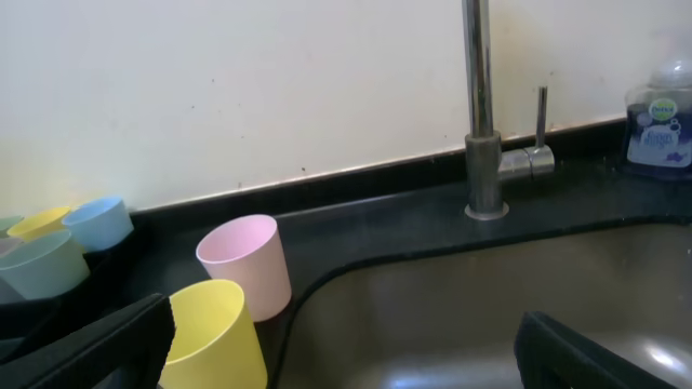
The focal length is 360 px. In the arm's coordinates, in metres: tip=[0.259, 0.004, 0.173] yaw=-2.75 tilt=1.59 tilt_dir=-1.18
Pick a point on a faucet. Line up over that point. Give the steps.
Faucet: at (481, 108)
Going straight down, the gripper lands: below the image
Gap right in the image: about 0.126 m
Gap up in the image: about 0.289 m
Image right, in the arm's axes = (cos(yaw), sin(yaw)) = (cos(-2.75), sin(-2.75)) = (-0.924, -0.382)
Image up, in the arm's axes = (-sin(yaw), cos(yaw)) = (0.382, -0.924)
Move = gap right * image right + gap up * image up = 0.126 * (-0.924, -0.382) + 0.289 * (0.382, -0.924) = (-0.006, -0.315) m
Goal = tip + move = (0.259, 0.004) + (-0.006, -0.315) = (0.253, -0.311) m
Length of the move = sqrt((-0.006)^2 + (-0.315)^2) = 0.315 m
Lined up to begin with (within 0.02 m)? 0.315 >= 0.02, so no
